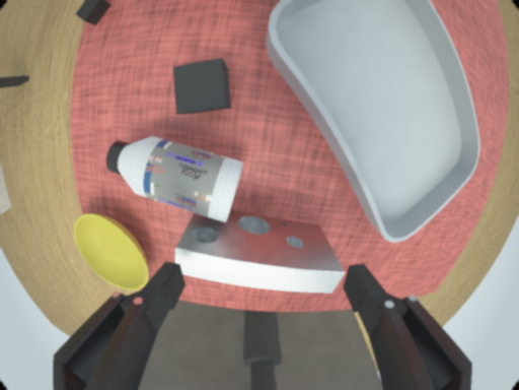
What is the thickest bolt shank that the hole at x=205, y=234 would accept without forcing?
21 millimeters

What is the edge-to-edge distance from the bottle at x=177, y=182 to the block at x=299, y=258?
4 millimeters

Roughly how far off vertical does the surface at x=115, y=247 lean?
90 degrees

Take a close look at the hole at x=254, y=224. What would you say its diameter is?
30 millimeters

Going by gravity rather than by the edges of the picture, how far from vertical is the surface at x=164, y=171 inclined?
67 degrees

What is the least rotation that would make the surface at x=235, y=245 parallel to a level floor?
90 degrees

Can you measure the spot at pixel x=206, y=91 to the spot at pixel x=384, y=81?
168 millimeters

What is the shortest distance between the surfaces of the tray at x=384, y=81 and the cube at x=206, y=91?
36 millimeters

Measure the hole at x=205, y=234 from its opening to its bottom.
12 millimeters

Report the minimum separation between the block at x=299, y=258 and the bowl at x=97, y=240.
70 millimeters

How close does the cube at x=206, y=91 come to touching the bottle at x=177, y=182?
24 millimeters

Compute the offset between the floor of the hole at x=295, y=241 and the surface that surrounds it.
7 millimeters

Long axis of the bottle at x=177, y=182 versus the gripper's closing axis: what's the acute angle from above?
19 degrees

